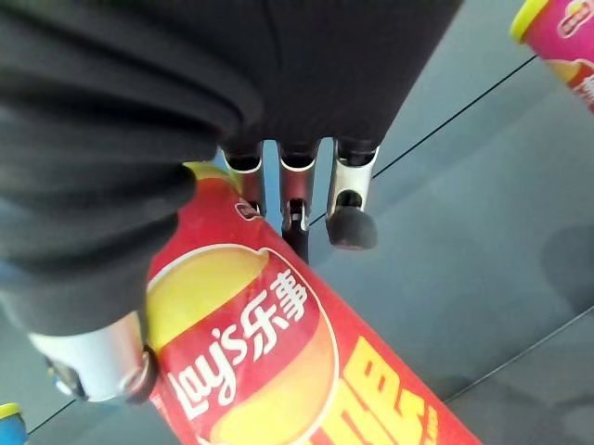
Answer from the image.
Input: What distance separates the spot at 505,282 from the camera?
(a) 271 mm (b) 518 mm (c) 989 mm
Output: (a)
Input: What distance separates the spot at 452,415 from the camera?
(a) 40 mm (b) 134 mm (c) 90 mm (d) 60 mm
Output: (c)
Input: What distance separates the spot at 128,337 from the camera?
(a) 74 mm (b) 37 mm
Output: (a)
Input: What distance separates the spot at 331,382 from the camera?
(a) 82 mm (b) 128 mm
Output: (a)
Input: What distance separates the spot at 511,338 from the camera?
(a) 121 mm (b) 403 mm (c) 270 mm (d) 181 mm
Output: (c)
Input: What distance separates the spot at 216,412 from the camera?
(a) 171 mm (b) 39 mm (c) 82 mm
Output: (c)
